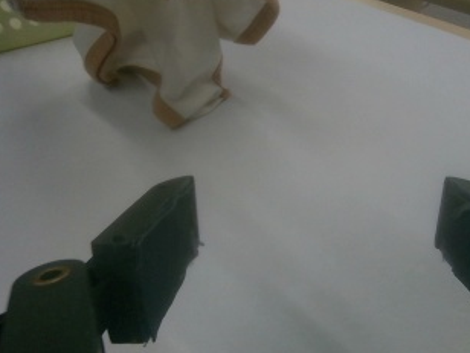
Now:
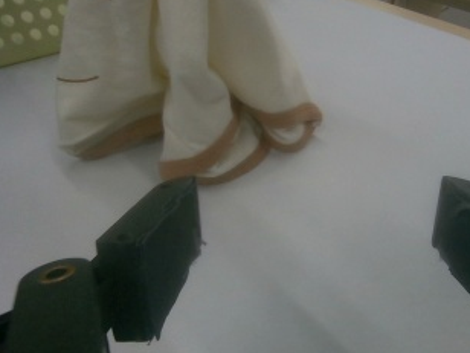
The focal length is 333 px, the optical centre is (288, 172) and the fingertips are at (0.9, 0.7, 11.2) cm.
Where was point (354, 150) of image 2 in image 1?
[347, 142]
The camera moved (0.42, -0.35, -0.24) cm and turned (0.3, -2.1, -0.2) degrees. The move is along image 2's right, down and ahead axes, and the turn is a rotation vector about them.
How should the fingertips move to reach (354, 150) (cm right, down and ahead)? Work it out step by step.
Same point in image 1: (347, 142)
Lens distortion: small
Without the rotation = (347, 142) rotated by (-0.3, 2.1, 0.2) degrees = (360, 144)
Disparity in x = 360 - 354 = 6 px, too small to triangulate
Estimated depth: about 23.8 cm
Right of the camera = (x - centre x) * depth / focal length = (354 - 288) * 23.8 / 333 = 4.7 cm
Down from the camera = (y - centre y) * depth / focal length = (150 - 172) * 23.8 / 333 = -1.6 cm
From the fingertips = (right, down, depth) - fingertips = (4.7, -1.6, 23.8) - (0.9, 0.7, 11.2) = (3.8, -2.3, 12.6) cm
If I closed now, would that point be between the fingertips? no
